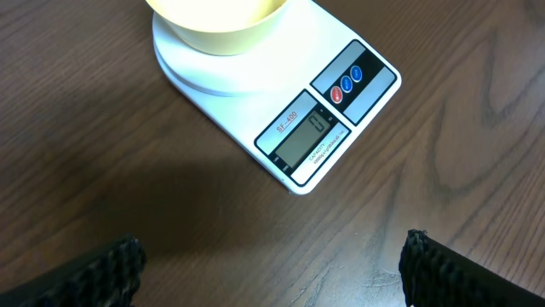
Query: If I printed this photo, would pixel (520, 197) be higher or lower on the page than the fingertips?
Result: higher
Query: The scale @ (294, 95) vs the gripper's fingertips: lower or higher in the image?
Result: higher
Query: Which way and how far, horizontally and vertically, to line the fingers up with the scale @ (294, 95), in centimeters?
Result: 1.7 cm right; 1.2 cm up
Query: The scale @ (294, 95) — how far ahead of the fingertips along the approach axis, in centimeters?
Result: 16.6 cm
